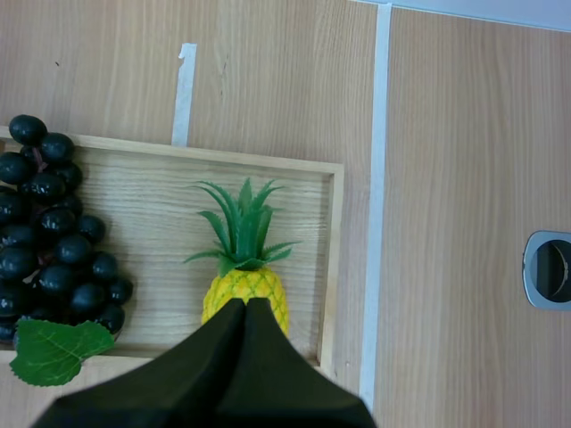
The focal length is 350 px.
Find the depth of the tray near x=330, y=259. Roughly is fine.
261mm

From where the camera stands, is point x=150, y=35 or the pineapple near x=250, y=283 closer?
the pineapple near x=250, y=283

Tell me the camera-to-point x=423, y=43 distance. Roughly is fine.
307mm

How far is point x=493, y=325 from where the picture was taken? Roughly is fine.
297mm

